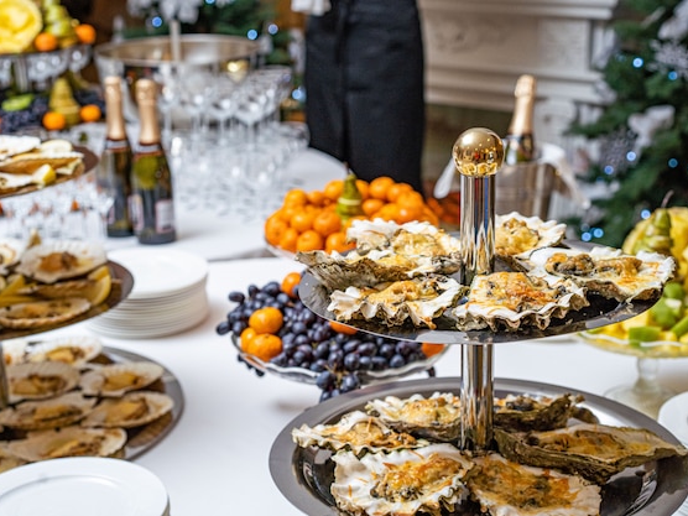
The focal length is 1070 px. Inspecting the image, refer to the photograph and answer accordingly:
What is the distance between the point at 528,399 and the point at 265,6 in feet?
12.8

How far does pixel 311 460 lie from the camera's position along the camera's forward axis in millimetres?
1131

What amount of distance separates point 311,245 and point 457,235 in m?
0.70

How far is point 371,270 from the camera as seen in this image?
106 centimetres

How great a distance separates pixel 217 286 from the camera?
6.85 ft

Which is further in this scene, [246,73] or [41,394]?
[246,73]

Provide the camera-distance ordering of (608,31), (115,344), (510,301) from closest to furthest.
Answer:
(510,301)
(115,344)
(608,31)

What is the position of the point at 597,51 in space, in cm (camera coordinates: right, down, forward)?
(102, -84, 434)

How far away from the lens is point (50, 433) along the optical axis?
149 centimetres

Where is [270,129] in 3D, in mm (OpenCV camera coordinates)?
(-187, -327, 2713)

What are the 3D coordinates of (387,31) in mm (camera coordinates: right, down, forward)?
(147, -756, 3572)

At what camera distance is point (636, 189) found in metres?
3.54

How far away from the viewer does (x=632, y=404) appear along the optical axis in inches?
61.4

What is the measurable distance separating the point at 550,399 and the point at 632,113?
258cm

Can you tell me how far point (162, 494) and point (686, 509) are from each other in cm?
64

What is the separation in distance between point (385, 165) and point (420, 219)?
1743 mm

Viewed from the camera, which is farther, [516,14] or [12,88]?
[516,14]

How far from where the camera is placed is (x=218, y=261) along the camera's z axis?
2.31m

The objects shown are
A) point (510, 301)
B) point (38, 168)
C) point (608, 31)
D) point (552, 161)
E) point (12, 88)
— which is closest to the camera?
point (510, 301)

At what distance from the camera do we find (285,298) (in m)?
1.62

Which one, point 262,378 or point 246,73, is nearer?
point 262,378

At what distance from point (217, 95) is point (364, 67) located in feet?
3.86

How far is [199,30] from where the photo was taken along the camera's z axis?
180 inches
